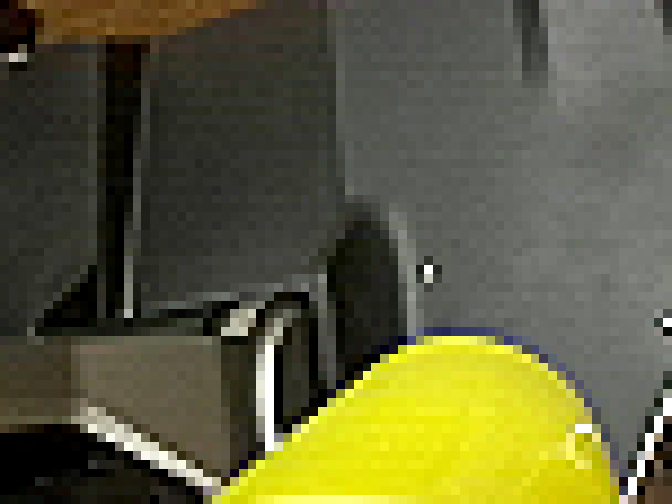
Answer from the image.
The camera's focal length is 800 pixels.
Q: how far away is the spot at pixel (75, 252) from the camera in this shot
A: About 23.8 inches
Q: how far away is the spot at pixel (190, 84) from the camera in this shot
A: About 25.5 inches
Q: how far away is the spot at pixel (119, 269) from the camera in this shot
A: About 24.0 inches
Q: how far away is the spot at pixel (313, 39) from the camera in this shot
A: About 23.3 inches
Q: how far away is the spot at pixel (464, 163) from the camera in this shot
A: About 18.4 inches
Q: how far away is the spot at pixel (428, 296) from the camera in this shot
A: About 18.1 inches
